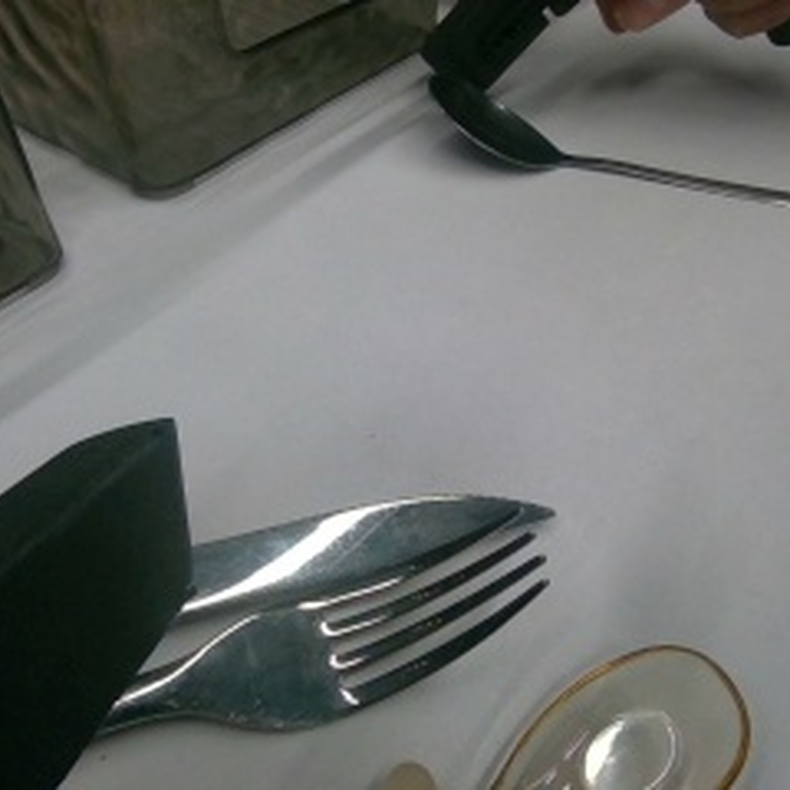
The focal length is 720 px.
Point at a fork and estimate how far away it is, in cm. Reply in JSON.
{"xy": [271, 679], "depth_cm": 12.6}
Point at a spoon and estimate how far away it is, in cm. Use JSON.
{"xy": [495, 126], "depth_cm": 23.6}
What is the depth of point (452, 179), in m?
0.237
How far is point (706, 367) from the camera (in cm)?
19.2
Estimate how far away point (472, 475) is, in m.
0.162
